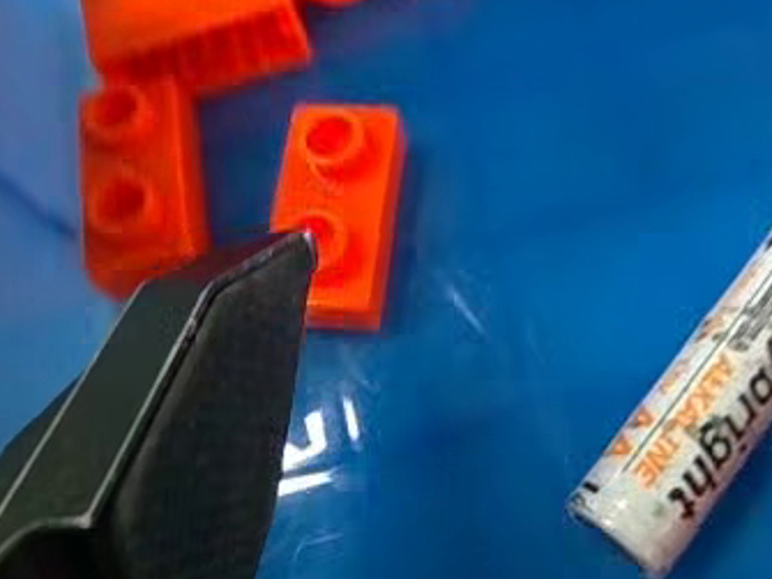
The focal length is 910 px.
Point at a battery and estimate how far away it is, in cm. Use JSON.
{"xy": [722, 390], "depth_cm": 11.8}
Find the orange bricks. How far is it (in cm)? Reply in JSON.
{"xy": [342, 208], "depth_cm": 13.4}
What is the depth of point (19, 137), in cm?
13.4
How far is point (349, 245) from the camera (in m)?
0.130
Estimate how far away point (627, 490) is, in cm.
11.4
